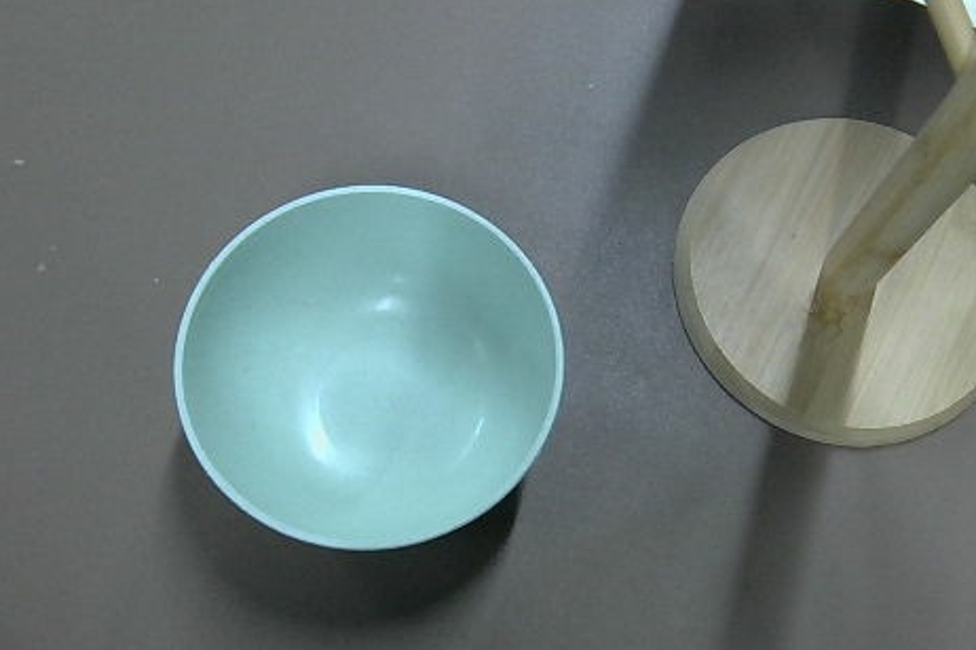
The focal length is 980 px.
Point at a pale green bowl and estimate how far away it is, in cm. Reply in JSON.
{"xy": [368, 357], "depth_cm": 39.0}
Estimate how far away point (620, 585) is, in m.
0.384
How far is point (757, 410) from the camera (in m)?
0.406
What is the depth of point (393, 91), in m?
0.434
